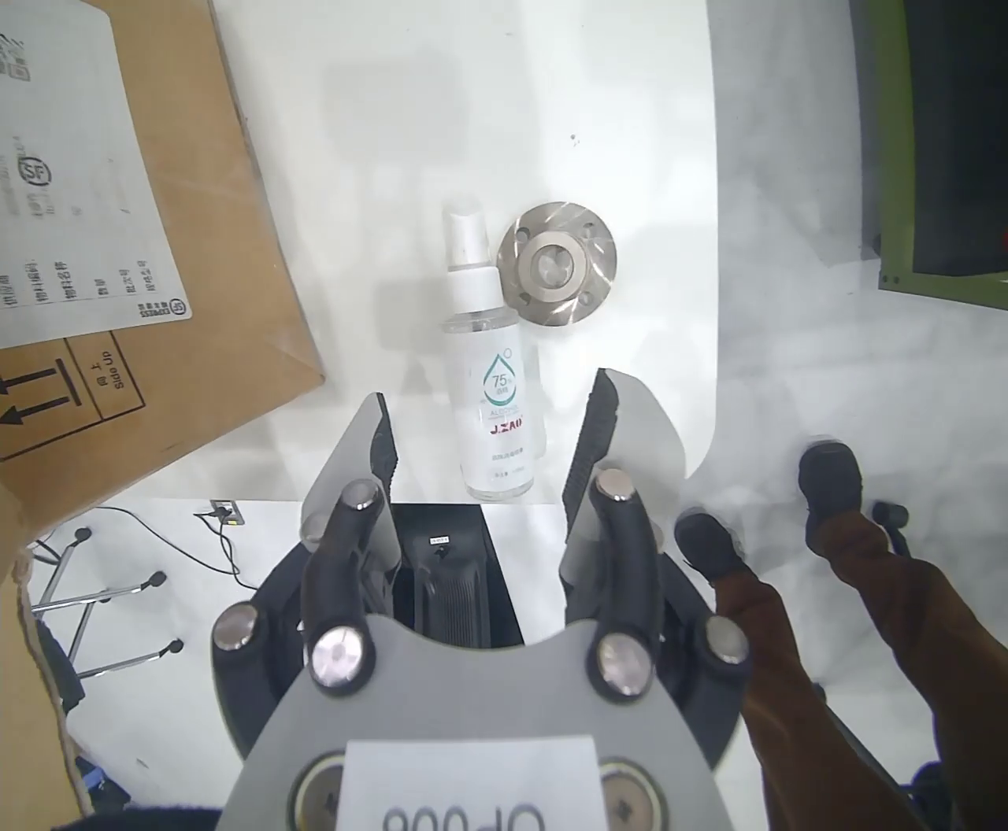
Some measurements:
(1) Any idea how wide the round metal flange at [557, 252] is?
A. 10.1cm B. 18.5cm C. 5.6cm D. 3.1cm
Solution: C
(2) Could you work out the distance between the bottle at [484, 367] and the round metal flange at [557, 252]?
A. 2.8cm B. 9.8cm C. 4.3cm D. 6.5cm
Solution: D
(3) So how far away from us is the round metal flange at [557, 252] in this picture?
A. 17.1cm B. 8.8cm
Solution: A
